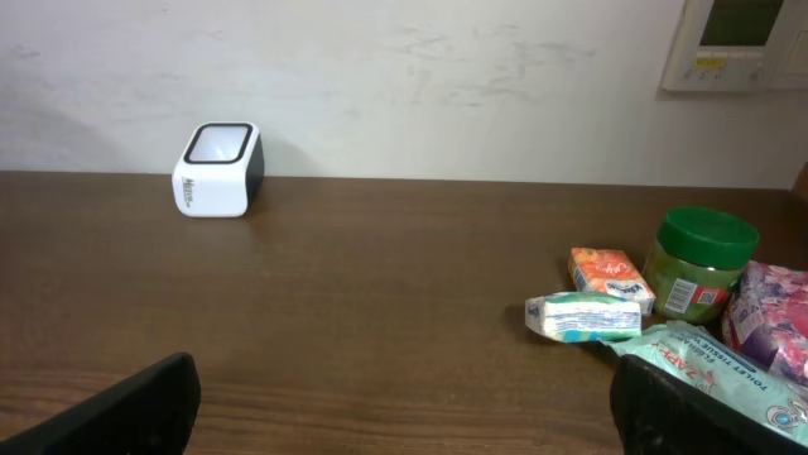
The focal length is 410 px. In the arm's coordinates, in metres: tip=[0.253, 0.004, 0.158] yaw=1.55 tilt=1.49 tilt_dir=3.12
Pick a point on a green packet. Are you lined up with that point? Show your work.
Green packet: at (677, 346)
Going straight down, the gripper lands: below the image
Error right in the image ≈ 0.192 m
Error up in the image ≈ 0.144 m
Image right, in the arm's axes = (cos(yaw), sin(yaw)) = (cos(1.55), sin(1.55)) = (0.021, 1.000)
Image up, in the arm's axes = (-sin(yaw), cos(yaw)) = (-1.000, 0.021)
Move = error right × image right + error up × image up = 0.192 × (0.021, 1.000) + 0.144 × (-1.000, 0.021) = (-0.140, 0.195) m
Goal = tip + move = (0.253, 0.004) + (-0.140, 0.195) = (0.113, 0.199) m
Length of the move = √((-0.140)² + 0.195²) = 0.240 m
Lined up (within 0.02 m)? 0.240 ≥ 0.02, so no
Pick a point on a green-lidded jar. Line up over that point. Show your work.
Green-lidded jar: at (705, 244)
Going straight down, the gripper lands: below the image
Error right in the image ≈ 0.235 m
Error up in the image ≈ 0.206 m
Image right, in the arm's axes = (cos(yaw), sin(yaw)) = (cos(1.55), sin(1.55)) = (0.021, 1.000)
Image up, in the arm's axes = (-sin(yaw), cos(yaw)) = (-1.000, 0.021)
Move = error right × image right + error up × image up = 0.235 × (0.021, 1.000) + 0.206 × (-1.000, 0.021) = (-0.201, 0.239) m
Goal = tip + move = (0.253, 0.004) + (-0.201, 0.239) = (0.052, 0.243) m
Length of the move = √((-0.201)² + 0.239²) = 0.312 m
Already lined up (within 0.02 m)? 0.312 ≥ 0.02, so no
